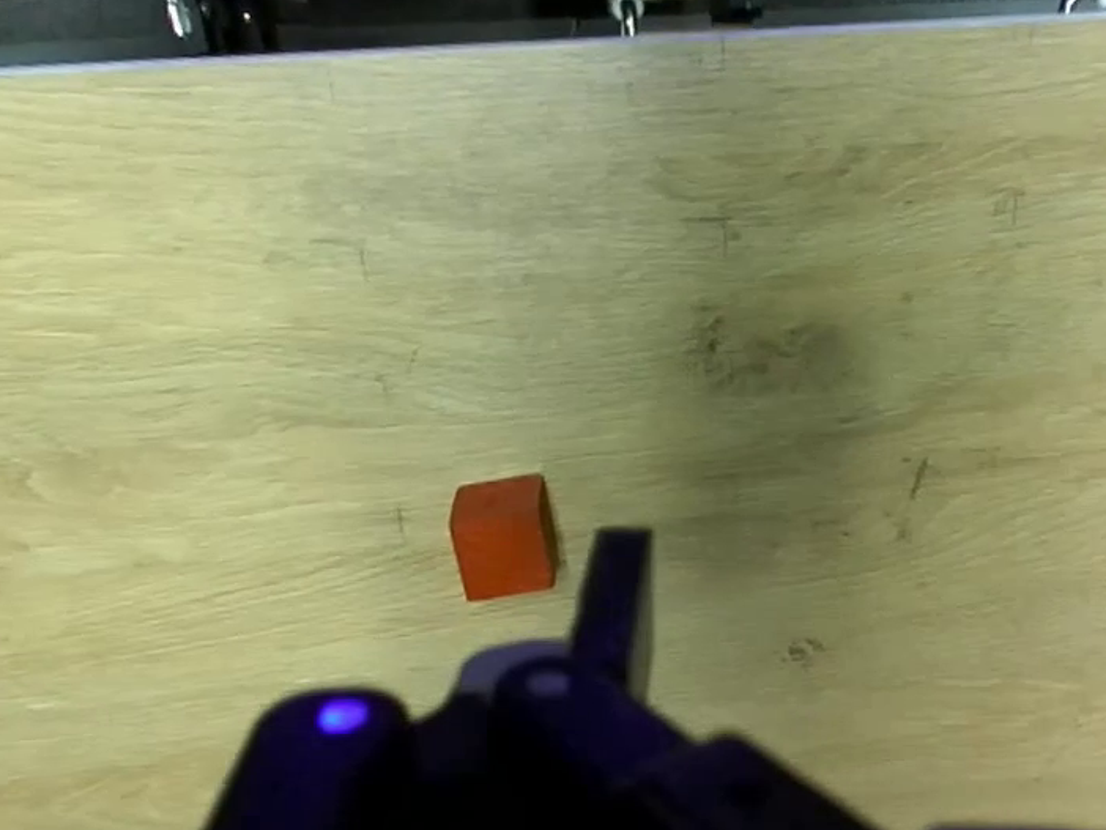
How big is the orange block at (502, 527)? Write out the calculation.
True size ≈ 5.3 cm
Edges: (495, 480), (514, 595)
Apparent size = √((514 - 495)² + (595 - 480)²) = 117 px
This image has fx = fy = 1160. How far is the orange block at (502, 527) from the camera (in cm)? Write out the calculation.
Distance from the camera = focal length · true size / apparent size = 1160 · 5.3 / 117 = 52.5 cm
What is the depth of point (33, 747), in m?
0.538
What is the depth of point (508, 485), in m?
0.513
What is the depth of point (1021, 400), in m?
0.532
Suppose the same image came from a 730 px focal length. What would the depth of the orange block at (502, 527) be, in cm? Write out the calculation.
Distance from the camera = focal length · true size / apparent size = 730 · 5.3 / 117 = 33.1 cm
